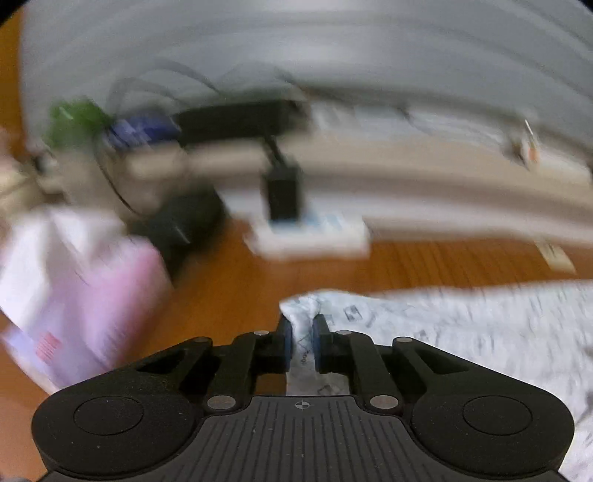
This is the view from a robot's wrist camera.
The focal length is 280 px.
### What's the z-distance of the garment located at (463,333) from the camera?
around 18.7 centimeters

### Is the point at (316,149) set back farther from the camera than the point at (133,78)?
no

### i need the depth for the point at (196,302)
around 23.8 centimeters

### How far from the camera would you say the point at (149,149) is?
around 30.7 centimeters

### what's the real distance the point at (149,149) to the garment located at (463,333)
around 40.1 centimeters

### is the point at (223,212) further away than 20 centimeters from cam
yes

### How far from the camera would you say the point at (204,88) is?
around 33.8 centimeters

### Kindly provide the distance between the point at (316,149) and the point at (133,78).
around 35.0 centimeters

